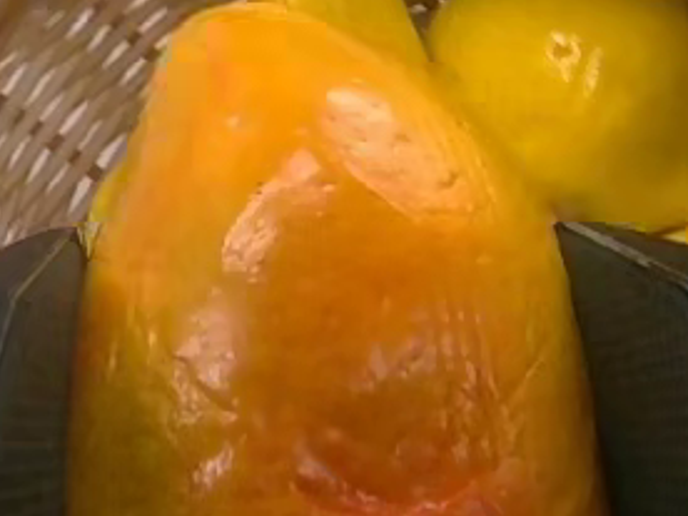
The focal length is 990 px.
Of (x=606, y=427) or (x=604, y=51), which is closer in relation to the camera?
(x=606, y=427)

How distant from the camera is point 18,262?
0.272ft

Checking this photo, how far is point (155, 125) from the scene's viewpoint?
98 millimetres

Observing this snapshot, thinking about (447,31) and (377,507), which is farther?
(447,31)

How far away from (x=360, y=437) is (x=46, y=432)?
0.081ft

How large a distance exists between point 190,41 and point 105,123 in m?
0.14

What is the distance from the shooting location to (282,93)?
8.9 centimetres

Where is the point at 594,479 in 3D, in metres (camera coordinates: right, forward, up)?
(0.021, 0.088, -0.019)

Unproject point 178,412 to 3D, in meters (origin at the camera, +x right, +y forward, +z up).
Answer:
(-0.013, 0.080, -0.012)

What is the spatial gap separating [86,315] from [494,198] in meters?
0.04

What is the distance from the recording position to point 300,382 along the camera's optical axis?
3.13 inches

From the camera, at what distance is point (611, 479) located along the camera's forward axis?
0.09 meters

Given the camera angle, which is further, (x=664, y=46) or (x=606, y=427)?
(x=664, y=46)

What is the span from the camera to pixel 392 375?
0.265 ft

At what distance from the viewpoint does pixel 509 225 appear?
3.51 inches

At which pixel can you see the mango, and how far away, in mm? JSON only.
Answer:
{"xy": [335, 407], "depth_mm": 79}

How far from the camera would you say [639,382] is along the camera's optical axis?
0.09 m
